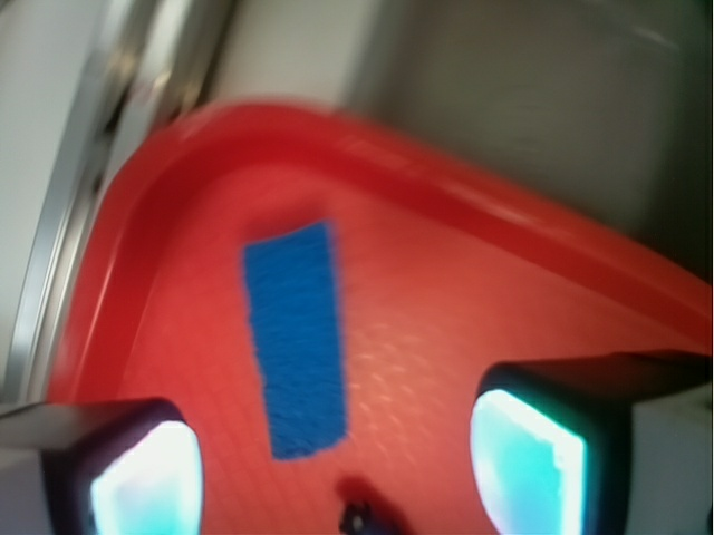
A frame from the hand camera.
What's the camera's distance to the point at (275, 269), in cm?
15.7 cm
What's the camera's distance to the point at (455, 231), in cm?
15.4 cm
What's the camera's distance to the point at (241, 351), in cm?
16.1 cm
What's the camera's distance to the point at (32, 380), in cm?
15.7 cm
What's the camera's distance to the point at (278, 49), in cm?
14.7 cm
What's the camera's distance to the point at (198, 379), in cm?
16.3 cm
